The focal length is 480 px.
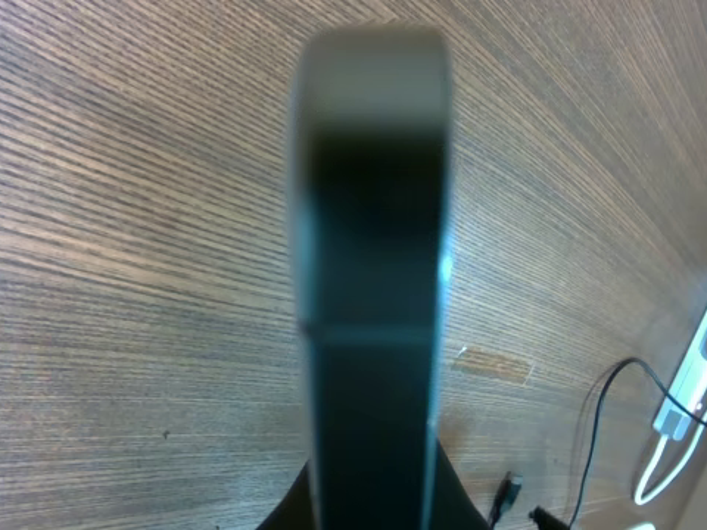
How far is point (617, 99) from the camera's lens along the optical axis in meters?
0.297

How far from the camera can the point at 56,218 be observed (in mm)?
143

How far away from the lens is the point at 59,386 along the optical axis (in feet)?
0.511

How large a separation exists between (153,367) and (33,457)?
4.3 centimetres

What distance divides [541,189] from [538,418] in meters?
0.186

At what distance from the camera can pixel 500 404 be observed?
1.045 ft

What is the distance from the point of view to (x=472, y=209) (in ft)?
0.803

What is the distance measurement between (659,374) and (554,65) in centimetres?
40.9

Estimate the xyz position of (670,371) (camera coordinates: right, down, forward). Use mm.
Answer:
(365, 123, 523)

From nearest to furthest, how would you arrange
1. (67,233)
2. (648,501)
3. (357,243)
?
(357,243) → (67,233) → (648,501)

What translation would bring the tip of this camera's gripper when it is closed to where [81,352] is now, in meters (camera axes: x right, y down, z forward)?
(-0.091, -0.006, 0.062)

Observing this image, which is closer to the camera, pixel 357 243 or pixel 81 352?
pixel 357 243

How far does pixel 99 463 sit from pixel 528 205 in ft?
0.785

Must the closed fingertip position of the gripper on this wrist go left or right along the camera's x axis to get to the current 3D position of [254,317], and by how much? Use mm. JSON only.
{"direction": "left", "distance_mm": 43}

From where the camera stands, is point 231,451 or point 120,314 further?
point 231,451

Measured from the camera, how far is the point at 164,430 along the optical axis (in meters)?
0.181

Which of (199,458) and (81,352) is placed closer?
(81,352)

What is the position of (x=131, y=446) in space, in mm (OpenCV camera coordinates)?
(-79, 66, 176)

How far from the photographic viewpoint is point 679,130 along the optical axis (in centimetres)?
36.3

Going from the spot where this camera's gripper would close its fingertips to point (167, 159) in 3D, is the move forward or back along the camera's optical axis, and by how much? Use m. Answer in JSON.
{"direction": "forward", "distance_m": 0.060}

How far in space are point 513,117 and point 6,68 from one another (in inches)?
8.26

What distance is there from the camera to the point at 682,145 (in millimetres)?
372

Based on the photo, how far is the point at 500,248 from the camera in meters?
0.268

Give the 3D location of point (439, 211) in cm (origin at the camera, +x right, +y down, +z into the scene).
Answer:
(0.8, -0.5, 4.5)

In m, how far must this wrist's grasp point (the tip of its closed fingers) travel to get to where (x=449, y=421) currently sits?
0.210

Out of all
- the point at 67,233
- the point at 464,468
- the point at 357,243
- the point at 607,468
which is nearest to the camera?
the point at 357,243

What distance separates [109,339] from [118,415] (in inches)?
1.17
